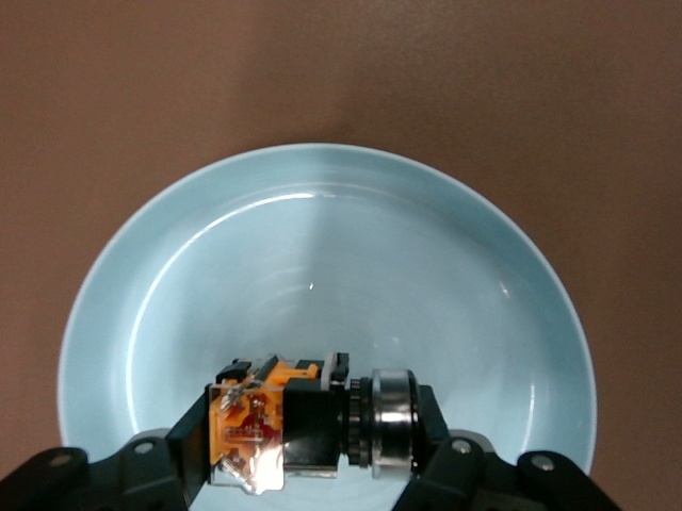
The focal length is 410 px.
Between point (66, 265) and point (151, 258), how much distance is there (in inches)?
1.73

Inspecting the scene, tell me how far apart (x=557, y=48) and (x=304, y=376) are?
0.143 metres

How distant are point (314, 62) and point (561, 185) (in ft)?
0.326

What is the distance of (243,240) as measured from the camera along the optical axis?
0.148 meters

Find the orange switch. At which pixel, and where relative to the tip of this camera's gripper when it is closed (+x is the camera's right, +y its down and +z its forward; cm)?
(289,422), offset (-0.6, -1.3, -4.0)

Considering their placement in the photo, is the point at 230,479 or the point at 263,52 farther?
the point at 263,52

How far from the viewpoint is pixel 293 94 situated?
150mm

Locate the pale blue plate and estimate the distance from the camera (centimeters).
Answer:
[320,246], 14.8 centimeters

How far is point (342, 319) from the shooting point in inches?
5.95

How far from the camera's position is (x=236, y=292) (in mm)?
151

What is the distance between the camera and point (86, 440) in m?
0.151

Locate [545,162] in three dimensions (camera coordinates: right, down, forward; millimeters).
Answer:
(72, -35, 147)

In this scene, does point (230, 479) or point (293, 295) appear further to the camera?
point (293, 295)

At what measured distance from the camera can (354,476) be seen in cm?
15.8

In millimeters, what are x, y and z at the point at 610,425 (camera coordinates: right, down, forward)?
(101, 63, 156)

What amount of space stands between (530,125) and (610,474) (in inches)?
5.36

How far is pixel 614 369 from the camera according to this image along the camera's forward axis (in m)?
0.154

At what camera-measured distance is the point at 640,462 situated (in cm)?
15.6

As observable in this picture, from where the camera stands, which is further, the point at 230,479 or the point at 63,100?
the point at 63,100
